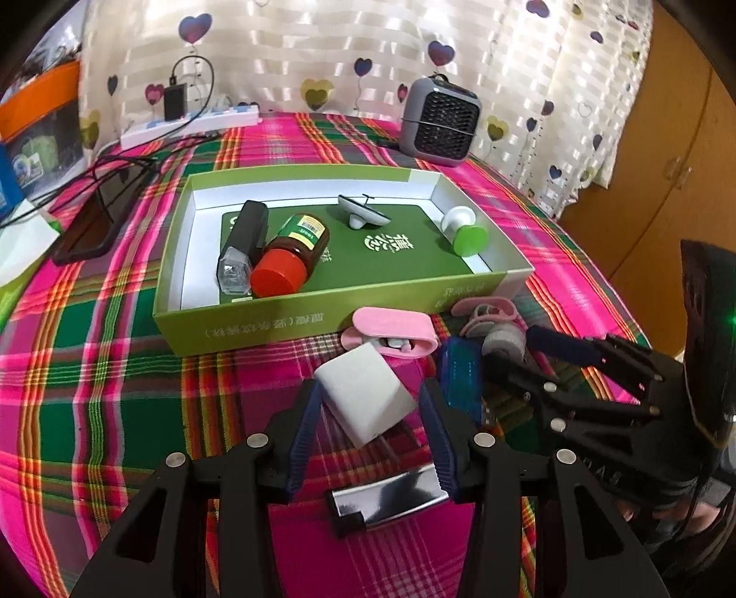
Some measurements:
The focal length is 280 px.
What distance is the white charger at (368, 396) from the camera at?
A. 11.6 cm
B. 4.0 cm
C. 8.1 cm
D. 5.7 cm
A. 11.6 cm
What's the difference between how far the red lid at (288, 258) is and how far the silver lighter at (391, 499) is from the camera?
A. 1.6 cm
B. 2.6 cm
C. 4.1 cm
C. 4.1 cm
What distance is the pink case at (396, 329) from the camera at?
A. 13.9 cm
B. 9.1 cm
A. 13.9 cm
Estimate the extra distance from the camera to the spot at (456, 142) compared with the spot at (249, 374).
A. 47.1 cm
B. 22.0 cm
B. 22.0 cm
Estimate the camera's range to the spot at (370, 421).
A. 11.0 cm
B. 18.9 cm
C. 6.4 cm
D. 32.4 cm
A. 11.0 cm
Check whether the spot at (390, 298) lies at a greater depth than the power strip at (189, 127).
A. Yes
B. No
B. No
